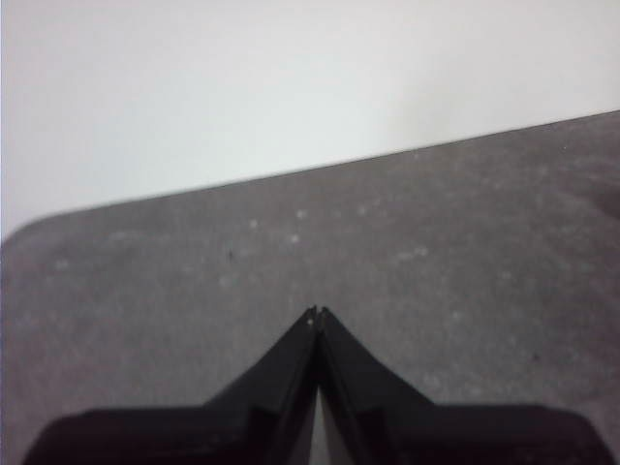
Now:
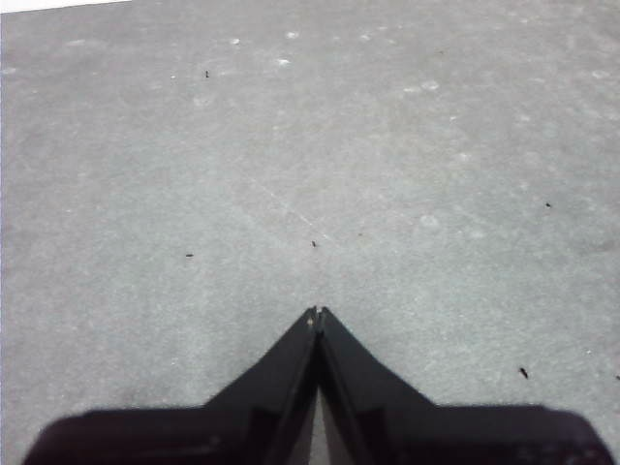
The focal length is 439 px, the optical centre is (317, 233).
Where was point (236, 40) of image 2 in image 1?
[255, 222]
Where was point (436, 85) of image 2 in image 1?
[426, 250]
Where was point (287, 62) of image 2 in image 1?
[297, 239]
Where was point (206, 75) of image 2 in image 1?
[230, 256]
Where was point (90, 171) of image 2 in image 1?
[131, 355]
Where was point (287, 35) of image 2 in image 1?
[297, 215]
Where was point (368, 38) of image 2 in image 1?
[365, 212]
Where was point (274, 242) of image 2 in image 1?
hidden
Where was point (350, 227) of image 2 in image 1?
hidden
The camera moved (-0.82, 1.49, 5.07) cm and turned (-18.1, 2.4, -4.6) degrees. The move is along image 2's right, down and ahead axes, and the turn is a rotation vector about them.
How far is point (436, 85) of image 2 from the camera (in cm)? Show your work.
In image 1: (426, 250)
Lens distortion: small
With the camera's turn undone = (426, 250) rotated by (18.1, -2.4, 4.6) degrees = (414, 117)
Parallax in y = 117 - 85 = 32 px
Pixels from centre = 117 - 233 = -116 px
Depth = (focal length * move down - pixels from centre * move ahead) / parallax = (439 * 1.49 - (-116) * 5.07) / 32 = (654.11 - (-588.12)) / 32 = 1242.23 / 32 = 38.8 cm
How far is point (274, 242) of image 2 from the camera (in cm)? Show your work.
In image 1: hidden, so can't triangulate
Depth by eye ~ 26.0 cm
